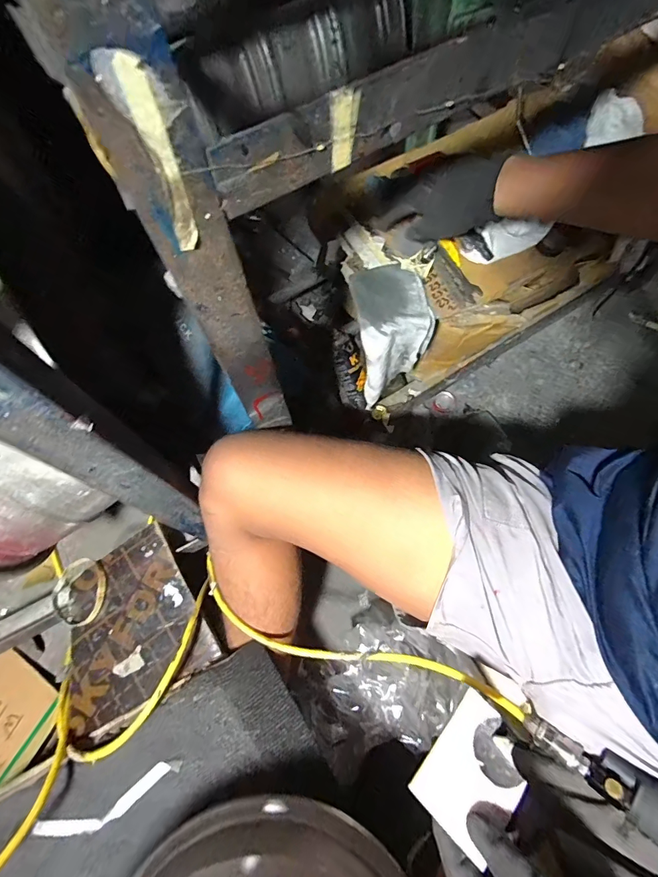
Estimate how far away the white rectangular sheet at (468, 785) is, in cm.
35.4
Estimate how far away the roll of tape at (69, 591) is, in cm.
60.7
